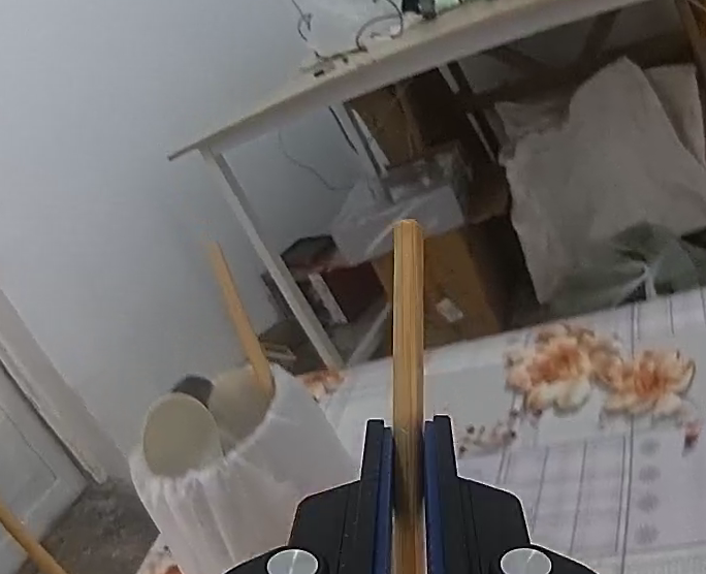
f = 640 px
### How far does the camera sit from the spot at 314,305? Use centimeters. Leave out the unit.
190.2

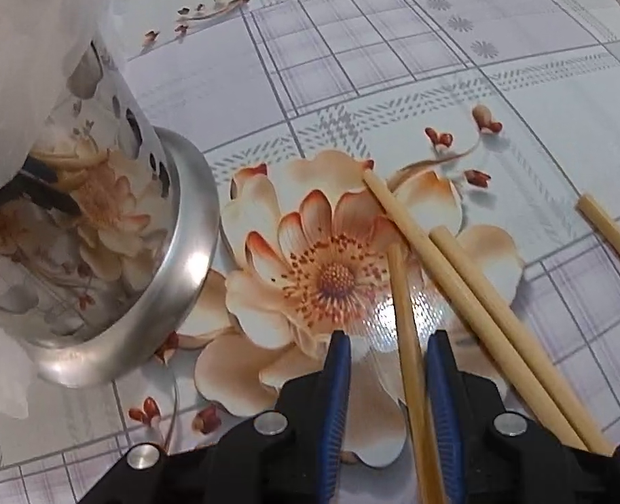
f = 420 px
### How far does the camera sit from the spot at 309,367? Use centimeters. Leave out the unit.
12.8

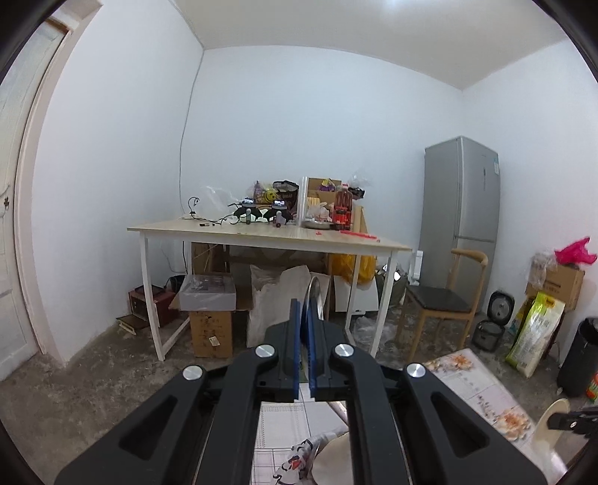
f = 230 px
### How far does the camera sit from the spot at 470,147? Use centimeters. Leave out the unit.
139.1

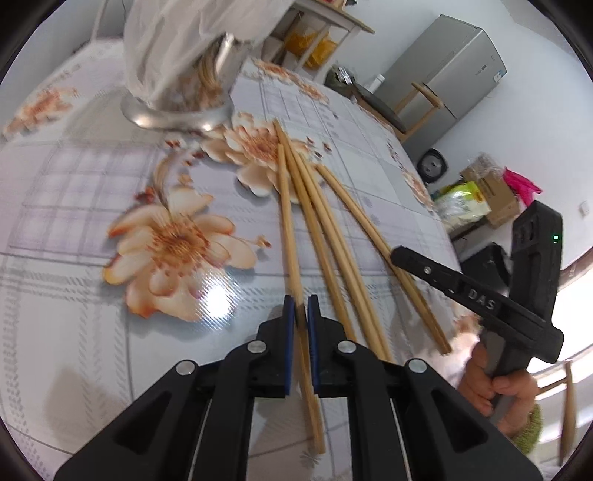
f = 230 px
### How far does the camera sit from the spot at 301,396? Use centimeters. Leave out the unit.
10.2

